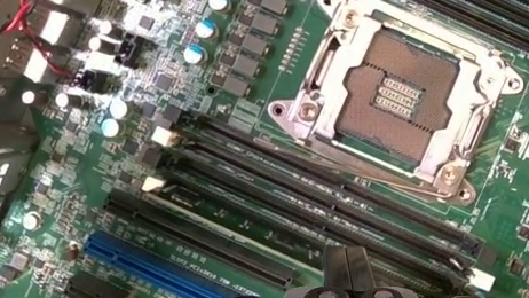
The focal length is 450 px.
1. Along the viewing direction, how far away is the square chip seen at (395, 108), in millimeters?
210mm
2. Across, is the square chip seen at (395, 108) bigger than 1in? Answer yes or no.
yes
